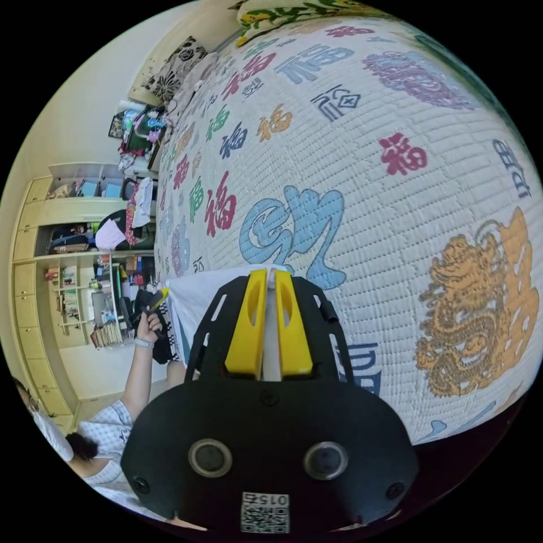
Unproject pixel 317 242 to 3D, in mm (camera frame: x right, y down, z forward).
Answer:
(45, -31, 155)

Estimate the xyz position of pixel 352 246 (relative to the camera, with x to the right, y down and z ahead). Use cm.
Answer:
(7.3, -2.5, 13.3)

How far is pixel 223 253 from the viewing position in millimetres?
263

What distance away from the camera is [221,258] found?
268mm

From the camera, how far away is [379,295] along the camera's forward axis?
12.1 cm

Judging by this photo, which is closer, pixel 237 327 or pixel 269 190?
pixel 237 327

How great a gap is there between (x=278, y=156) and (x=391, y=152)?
137 mm

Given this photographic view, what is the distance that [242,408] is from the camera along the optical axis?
40mm

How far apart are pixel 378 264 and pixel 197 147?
0.520 m

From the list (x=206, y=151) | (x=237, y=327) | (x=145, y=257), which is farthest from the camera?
(x=145, y=257)

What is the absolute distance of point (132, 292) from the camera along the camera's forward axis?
5.756 feet

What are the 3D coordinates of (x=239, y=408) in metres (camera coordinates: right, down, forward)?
(-0.011, 0.044, 0.040)

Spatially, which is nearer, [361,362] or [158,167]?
[361,362]

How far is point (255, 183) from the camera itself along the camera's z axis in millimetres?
204

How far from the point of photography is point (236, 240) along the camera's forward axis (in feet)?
0.778

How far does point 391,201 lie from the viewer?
10.6cm

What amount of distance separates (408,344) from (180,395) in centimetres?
17.0

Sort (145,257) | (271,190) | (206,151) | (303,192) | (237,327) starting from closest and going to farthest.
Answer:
(237,327), (303,192), (271,190), (206,151), (145,257)

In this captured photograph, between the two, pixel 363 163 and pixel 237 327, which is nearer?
pixel 237 327

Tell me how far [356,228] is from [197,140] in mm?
519

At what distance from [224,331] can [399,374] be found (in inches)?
6.58

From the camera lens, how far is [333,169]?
0.441ft

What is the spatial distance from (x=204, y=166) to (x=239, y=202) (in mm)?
199
